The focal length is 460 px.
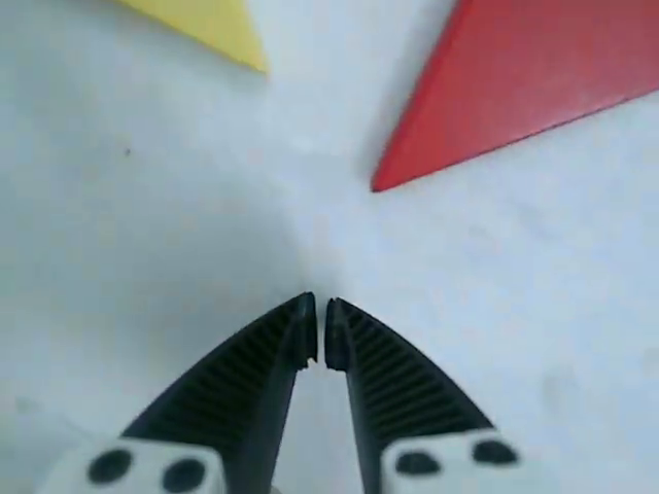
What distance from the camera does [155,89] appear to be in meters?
0.10

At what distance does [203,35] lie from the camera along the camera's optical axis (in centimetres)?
9.6

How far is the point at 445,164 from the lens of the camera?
103 mm

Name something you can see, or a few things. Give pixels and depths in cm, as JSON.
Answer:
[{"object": "red triangle", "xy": [534, 73], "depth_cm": 9.6}, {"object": "yellow triangle", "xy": [211, 21], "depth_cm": 9.4}]

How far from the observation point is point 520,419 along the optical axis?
139 mm

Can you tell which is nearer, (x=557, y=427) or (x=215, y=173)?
(x=215, y=173)

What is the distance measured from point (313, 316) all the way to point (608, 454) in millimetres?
104

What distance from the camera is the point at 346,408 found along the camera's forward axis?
0.14 metres

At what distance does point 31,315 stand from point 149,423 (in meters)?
0.07

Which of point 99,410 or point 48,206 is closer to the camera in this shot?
point 48,206

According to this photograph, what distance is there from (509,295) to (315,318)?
0.170ft

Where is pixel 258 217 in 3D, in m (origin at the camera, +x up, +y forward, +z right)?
(0.007, 0.116, -0.020)

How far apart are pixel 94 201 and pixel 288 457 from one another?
93 millimetres

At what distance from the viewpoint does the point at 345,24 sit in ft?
0.33

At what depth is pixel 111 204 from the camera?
11.4cm

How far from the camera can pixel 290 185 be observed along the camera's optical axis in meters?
0.11

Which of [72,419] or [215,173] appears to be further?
[72,419]

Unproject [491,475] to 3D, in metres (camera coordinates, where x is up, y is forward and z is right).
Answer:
(-0.034, 0.070, 0.023)
